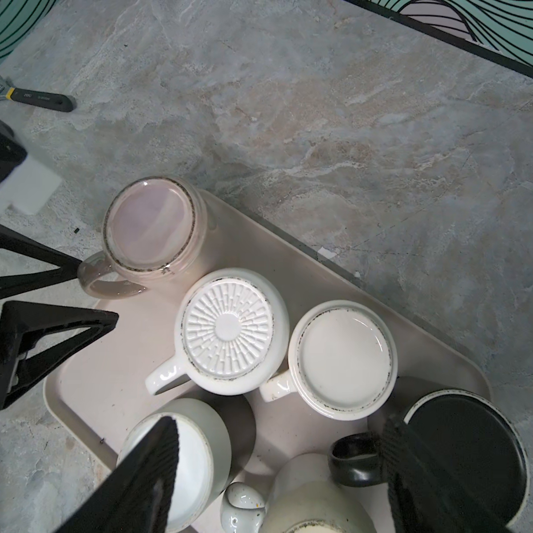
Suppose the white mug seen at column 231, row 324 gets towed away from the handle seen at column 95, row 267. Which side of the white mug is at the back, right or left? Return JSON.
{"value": "left"}
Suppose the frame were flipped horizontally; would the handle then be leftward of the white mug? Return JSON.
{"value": "no"}
